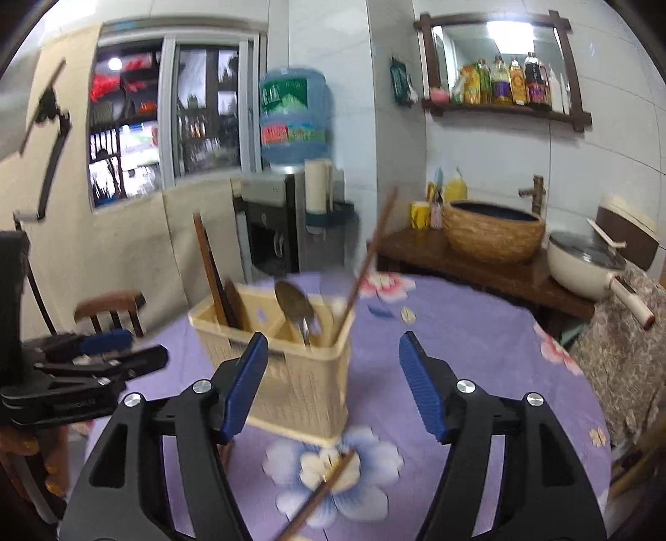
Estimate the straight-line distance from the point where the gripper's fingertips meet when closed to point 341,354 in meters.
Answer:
0.059

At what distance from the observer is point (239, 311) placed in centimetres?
26.0

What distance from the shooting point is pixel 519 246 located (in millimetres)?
587

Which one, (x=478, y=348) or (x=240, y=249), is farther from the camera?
(x=240, y=249)

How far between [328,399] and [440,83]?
1.267 meters

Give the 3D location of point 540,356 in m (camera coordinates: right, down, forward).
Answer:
(0.341, 0.145, 0.299)

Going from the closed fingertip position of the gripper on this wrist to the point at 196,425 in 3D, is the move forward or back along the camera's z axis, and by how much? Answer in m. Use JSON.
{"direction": "back", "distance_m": 0.073}

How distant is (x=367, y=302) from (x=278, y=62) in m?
1.182

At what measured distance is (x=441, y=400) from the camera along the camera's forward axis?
0.070 metres

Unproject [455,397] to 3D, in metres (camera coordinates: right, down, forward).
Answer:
(0.041, 0.043, 0.070)

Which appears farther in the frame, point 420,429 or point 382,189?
point 382,189

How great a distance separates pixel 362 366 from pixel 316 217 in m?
0.580

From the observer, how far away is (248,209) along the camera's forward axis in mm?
1001

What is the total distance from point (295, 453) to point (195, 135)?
3.743 feet

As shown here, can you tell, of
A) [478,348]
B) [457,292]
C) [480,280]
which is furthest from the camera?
[480,280]

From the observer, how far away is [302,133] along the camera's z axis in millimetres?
811

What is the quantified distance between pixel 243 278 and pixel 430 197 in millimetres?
935

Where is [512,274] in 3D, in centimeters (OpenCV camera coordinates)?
(51.0, 1.6, 59.8)

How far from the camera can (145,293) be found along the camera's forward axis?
32.14 inches

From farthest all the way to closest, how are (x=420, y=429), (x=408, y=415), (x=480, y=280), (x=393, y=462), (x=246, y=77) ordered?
(x=246, y=77)
(x=480, y=280)
(x=408, y=415)
(x=420, y=429)
(x=393, y=462)

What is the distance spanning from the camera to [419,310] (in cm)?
47.6

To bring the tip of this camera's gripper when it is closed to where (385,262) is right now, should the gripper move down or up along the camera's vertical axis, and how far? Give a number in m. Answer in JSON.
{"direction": "up", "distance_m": 0.060}

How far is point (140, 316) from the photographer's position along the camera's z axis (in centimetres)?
81.2

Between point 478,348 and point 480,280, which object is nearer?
point 478,348

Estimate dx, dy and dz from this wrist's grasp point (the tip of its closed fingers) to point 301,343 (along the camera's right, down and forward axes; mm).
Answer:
(-32, 38, 118)

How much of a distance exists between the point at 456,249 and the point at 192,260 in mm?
989

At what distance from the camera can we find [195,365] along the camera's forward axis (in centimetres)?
34.6
